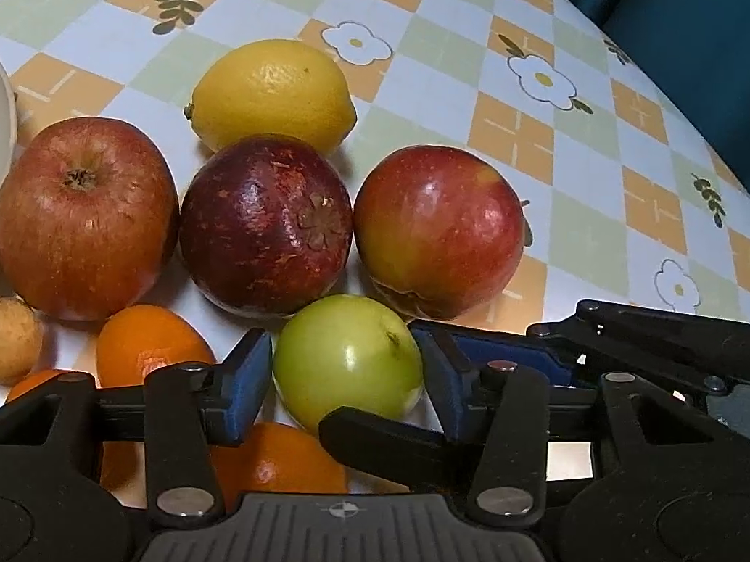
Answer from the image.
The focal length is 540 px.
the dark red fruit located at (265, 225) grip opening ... 5 cm.
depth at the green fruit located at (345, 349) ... 14 cm.
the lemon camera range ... 19 cm.
